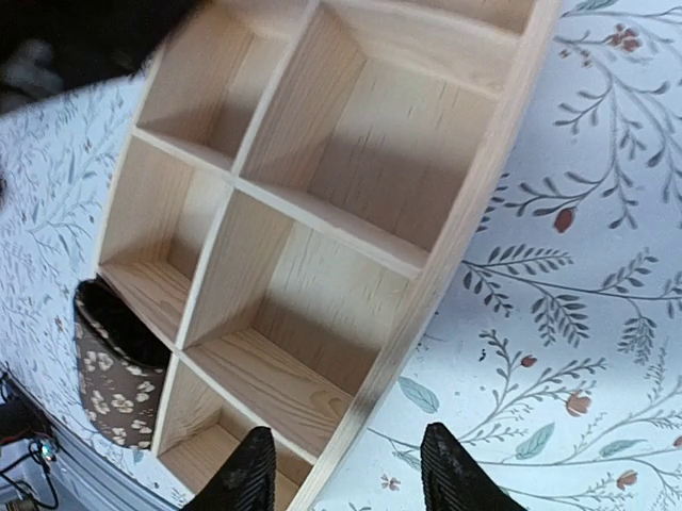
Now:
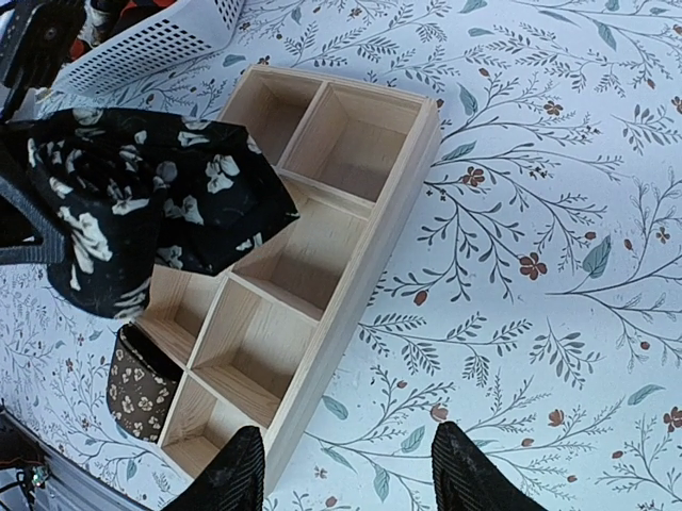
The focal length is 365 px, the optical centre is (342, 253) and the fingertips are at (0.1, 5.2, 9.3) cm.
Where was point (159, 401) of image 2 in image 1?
[141, 400]
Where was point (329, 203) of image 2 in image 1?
[404, 61]
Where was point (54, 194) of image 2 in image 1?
out of view
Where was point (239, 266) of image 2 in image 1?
[252, 166]
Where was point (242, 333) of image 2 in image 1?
[266, 278]
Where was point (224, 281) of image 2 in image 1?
[227, 195]
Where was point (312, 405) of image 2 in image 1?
[385, 394]
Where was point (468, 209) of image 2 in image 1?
[625, 84]
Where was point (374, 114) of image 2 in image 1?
out of view
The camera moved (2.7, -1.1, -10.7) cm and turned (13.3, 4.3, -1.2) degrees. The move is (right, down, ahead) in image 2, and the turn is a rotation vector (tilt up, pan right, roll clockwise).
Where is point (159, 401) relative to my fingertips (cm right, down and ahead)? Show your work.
Same point in image 1: (141, 400)
Lens distortion: large, but it has little effect on this depth
Without the rotation = (141, 400) rotated by (-13.3, -4.3, 1.2) degrees = (67, 516)
Shift in y = 516 - 401 = 115 px
Pixels from centre = 516 - 253 = 263 px
Depth = (focal length * move down - pixels from centre * move ahead) / shift = (365 * (-1.1) - 263 * (-10.7)) / 115 = (-401.5 - (-2814.1)) / 115 = 2412.6 / 115 = 21.0 cm
Right of the camera: about -12.4 cm
Down from the camera: about 10.0 cm
From the fingertips = (right, down, depth) - fingertips = (-12.4, 10.0, 21.0) - (0.1, 5.2, 9.3) = (-12.5, 4.8, 11.7) cm
Between the fingers? no
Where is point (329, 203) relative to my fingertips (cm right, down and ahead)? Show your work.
Same point in image 1: (404, 61)
Lens distortion: too large to triangulate
Estimated depth: about 25.3 cm
Right of the camera = (x - centre x) * depth / focal length = (329 - 342) * 25.3 / 365 = -0.9 cm
Down from the camera = (y - centre y) * depth / focal length = (203 - 253) * 25.3 / 365 = -3.5 cm
From the fingertips = (right, down, depth) - fingertips = (-0.9, -3.5, 25.3) - (0.1, 5.2, 9.3) = (-1.0, -8.7, 16.0) cm
Between the fingers? no
